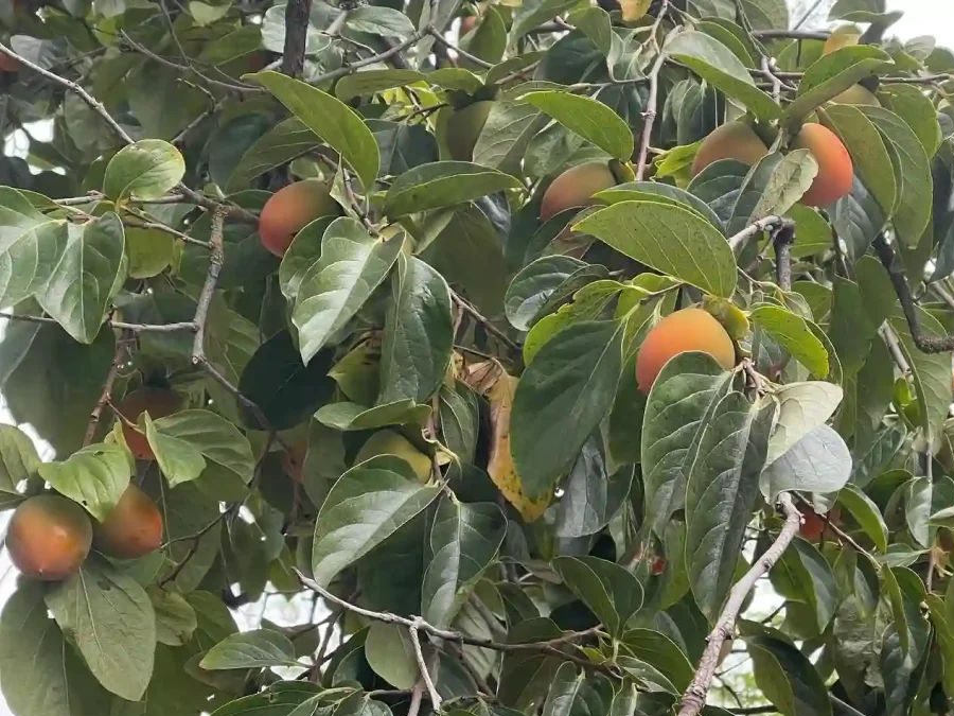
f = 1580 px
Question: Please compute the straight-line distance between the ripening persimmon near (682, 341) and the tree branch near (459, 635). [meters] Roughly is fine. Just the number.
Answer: 0.28

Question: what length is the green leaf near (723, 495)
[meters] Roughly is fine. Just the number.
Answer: 0.13

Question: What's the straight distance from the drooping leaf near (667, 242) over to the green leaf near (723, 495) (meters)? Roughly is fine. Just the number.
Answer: 0.16

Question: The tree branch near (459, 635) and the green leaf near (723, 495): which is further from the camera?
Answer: tree branch

